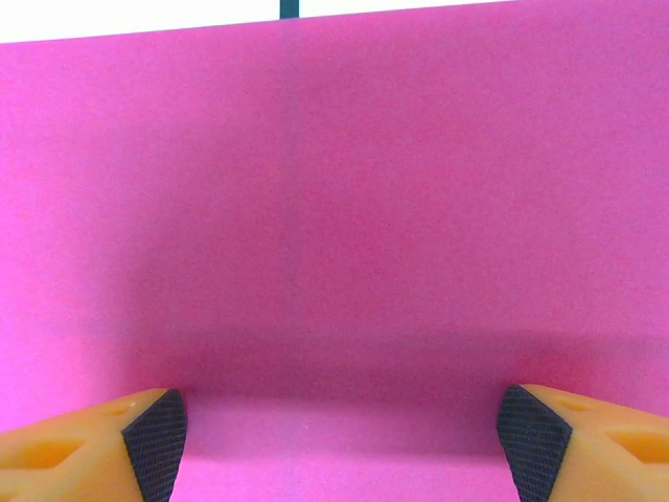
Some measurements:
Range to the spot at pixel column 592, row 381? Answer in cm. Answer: 9.1 cm
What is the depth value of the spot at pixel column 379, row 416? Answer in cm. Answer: 9.5 cm
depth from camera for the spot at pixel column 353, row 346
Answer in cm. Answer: 9.2 cm
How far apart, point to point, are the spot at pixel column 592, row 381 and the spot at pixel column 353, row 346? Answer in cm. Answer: 5.4 cm
